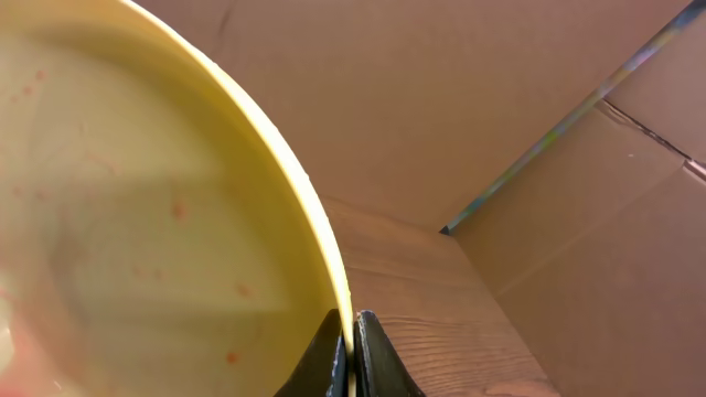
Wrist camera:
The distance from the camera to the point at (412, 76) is 57.2 centimeters.
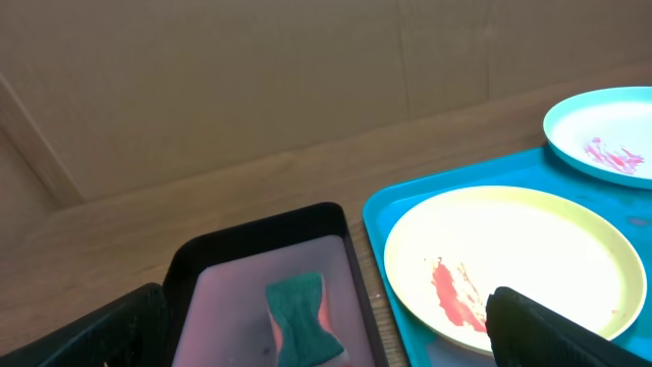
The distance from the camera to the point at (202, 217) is 49.0 centimeters.
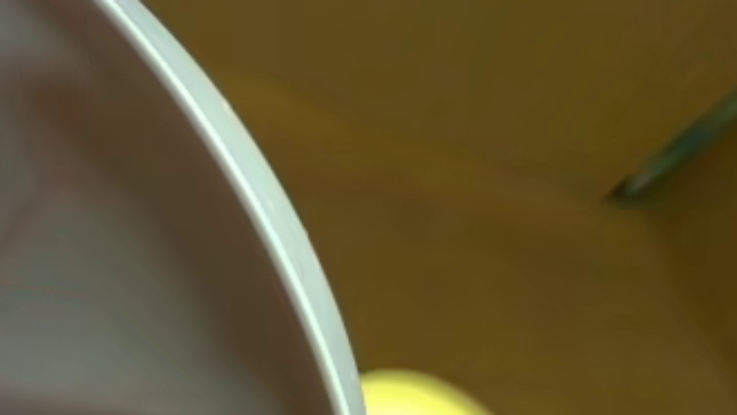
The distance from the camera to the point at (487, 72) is 65.9 centimeters.
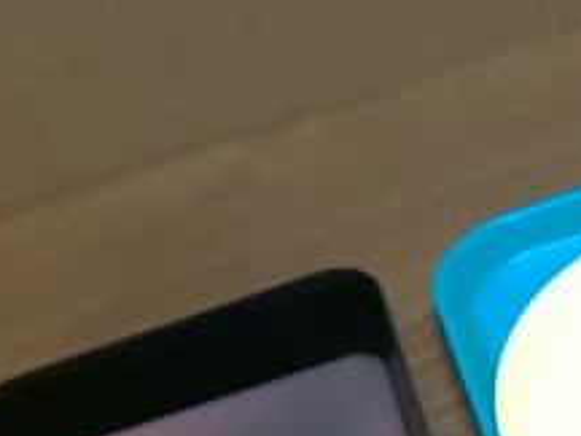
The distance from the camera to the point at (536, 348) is 32.1 centimeters.
